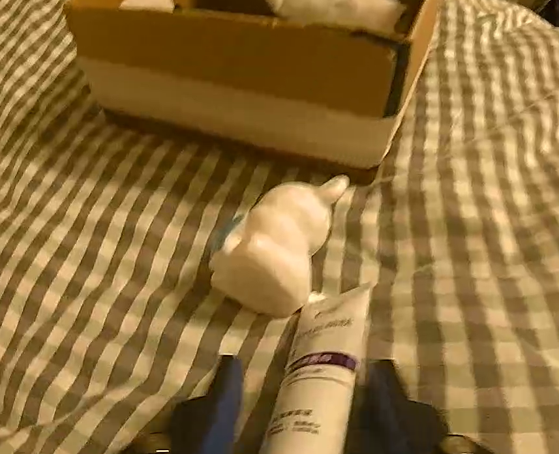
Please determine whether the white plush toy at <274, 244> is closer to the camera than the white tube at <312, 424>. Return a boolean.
False

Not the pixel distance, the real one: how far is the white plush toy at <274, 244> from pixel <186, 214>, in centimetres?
About 8.7 cm apart.

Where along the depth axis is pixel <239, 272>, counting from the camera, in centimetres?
The depth is 16.9 cm.

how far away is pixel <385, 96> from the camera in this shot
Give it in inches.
Its depth is about 7.4 in.

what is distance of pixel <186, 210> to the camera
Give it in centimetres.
It's about 23.2 cm away.

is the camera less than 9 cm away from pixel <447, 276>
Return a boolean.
False

